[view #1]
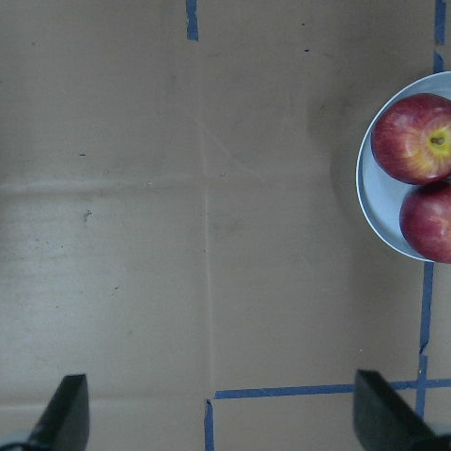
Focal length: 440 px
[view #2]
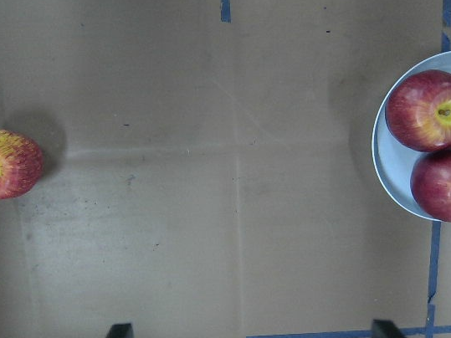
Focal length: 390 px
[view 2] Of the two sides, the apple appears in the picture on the left.
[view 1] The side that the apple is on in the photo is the right.
